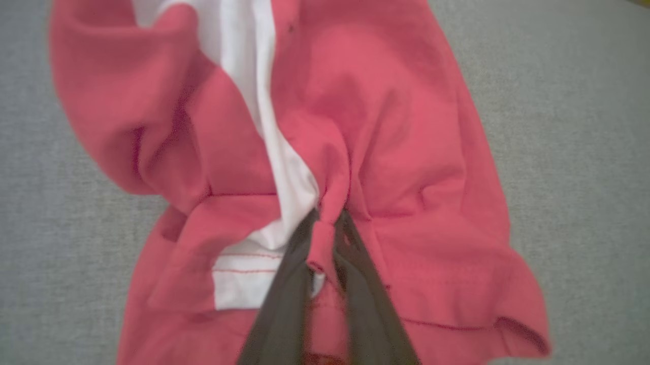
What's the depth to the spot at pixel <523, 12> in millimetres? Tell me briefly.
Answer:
160 millimetres from the camera.
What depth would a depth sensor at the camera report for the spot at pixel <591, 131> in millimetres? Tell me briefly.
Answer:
I'd say 145 millimetres.
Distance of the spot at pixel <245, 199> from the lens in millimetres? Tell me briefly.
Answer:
I'd estimate 95 millimetres.
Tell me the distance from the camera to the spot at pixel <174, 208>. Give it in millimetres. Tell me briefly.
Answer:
It's 97 millimetres away.
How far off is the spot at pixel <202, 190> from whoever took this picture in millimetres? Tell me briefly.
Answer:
Somewhere near 92 millimetres.
